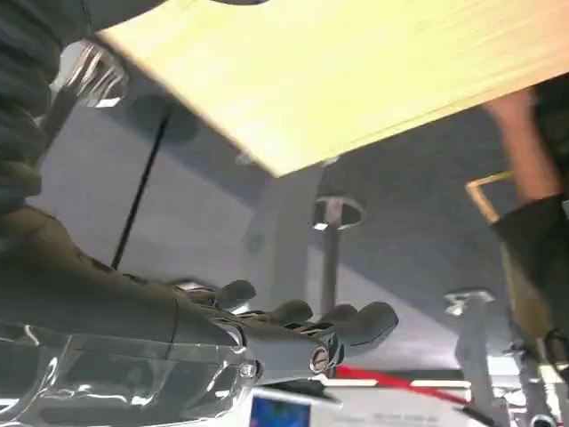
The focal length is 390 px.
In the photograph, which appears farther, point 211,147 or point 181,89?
point 211,147

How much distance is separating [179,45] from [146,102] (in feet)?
4.148

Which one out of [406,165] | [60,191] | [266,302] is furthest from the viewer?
[60,191]

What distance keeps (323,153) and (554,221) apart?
0.400 meters

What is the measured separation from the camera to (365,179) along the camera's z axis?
1.896m

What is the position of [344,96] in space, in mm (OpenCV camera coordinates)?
(75, -146, 479)

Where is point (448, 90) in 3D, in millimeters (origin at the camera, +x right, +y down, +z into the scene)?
(196, -147, 451)

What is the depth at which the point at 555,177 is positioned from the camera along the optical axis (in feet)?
2.071

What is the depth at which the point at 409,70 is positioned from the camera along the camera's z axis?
0.435 meters

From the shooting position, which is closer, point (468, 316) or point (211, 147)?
point (211, 147)

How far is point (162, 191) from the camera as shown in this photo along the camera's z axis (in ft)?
7.195

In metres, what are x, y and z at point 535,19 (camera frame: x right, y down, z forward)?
(0.247, -0.191, 0.365)

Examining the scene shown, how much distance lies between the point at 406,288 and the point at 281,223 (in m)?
2.015

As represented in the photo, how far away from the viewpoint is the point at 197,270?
3.189 m

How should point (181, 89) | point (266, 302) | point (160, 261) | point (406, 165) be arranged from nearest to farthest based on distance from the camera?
1. point (181, 89)
2. point (266, 302)
3. point (406, 165)
4. point (160, 261)

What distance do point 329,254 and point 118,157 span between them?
118.4 centimetres

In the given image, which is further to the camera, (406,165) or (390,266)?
(390,266)

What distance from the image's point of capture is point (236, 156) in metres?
1.856

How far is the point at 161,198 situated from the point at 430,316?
109.32 inches

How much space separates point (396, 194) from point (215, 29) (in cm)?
169.6

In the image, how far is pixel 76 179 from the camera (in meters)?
2.148

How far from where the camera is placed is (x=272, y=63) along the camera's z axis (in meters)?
0.448

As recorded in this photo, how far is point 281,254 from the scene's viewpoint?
4.661ft
